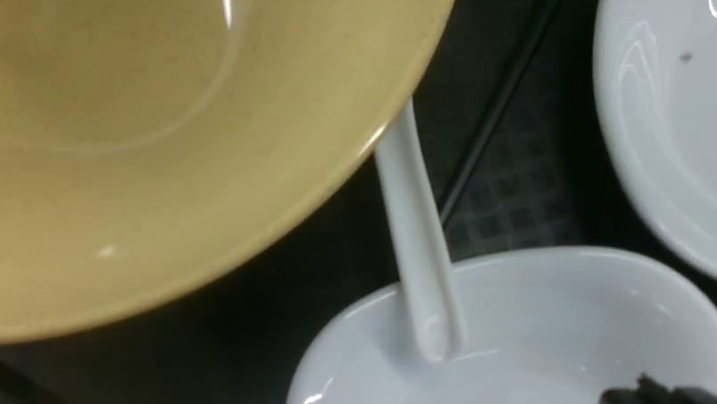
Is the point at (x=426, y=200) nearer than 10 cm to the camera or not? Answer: No.
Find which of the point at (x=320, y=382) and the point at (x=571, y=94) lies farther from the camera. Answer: Farther: the point at (x=571, y=94)
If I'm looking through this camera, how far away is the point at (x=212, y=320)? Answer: Roughly 24.4 cm.
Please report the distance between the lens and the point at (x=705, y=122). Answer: Roughly 25.6 cm from the viewpoint.
